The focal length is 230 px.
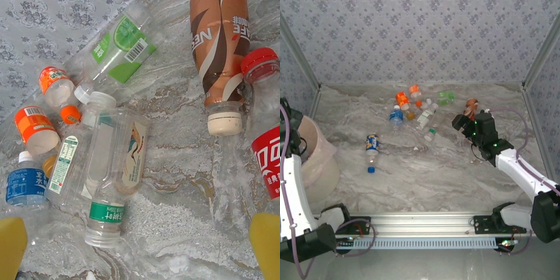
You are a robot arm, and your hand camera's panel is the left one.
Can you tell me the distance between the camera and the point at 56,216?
1.218ft

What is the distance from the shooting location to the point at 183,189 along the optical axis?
25.6 centimetres

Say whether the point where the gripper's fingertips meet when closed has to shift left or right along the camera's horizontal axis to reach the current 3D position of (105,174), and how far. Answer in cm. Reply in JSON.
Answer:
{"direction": "left", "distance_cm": 3.9}

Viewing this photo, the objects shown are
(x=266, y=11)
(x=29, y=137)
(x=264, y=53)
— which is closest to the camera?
(x=264, y=53)

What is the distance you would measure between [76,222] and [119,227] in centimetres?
10.5

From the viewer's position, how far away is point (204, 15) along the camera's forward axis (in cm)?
22.8

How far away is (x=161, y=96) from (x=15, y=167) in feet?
1.237

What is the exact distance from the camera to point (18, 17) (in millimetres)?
414

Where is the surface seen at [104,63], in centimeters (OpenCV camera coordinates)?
(-4.9, -10.7, 31.6)

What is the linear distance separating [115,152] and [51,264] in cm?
23.2

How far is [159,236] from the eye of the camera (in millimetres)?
259

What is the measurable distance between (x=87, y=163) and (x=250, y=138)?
18.3cm

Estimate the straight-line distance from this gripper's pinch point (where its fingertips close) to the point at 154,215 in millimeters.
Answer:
185

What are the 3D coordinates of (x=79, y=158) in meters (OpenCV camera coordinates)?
(-0.078, 0.024, 0.293)

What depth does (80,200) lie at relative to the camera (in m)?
0.295

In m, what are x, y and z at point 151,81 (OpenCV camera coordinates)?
(0.017, -0.084, 0.328)

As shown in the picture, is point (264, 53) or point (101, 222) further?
point (101, 222)

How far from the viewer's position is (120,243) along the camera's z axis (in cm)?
28.6

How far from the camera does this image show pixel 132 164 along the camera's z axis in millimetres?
270

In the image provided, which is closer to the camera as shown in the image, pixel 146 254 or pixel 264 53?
pixel 264 53

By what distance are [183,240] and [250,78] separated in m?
0.174

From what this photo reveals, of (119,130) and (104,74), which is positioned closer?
(119,130)

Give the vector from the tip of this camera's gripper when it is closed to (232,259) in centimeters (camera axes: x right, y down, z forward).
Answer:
(8.6, 7.5, 11.7)

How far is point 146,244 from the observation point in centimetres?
26.5

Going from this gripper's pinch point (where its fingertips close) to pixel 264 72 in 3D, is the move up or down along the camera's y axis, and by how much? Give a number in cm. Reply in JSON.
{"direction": "up", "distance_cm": 9.5}

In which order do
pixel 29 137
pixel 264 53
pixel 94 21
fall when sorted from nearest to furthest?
1. pixel 264 53
2. pixel 29 137
3. pixel 94 21

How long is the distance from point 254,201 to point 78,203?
20.6 cm
